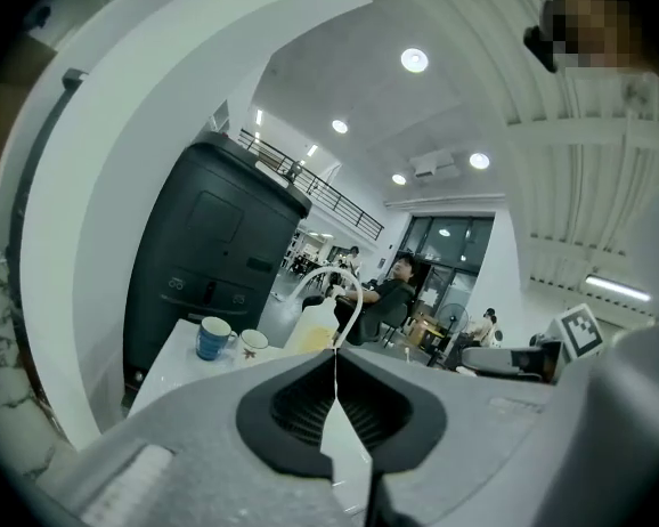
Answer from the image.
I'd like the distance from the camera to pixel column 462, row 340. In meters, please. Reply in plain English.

I'd estimate 2.94 meters.

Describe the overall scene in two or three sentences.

A wide, fisheye view from a gripper shows a bright indoor space with white walls, round ceiling lights and an upper level with a railing. Two cups and a bottle with a long curved tube stand on a white surface near a large dark cabinet-like unit. Several people are in the background, including one leaning back in a chair.

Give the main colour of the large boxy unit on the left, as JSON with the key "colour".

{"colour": "dark grey"}

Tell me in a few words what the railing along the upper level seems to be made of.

Dark metal

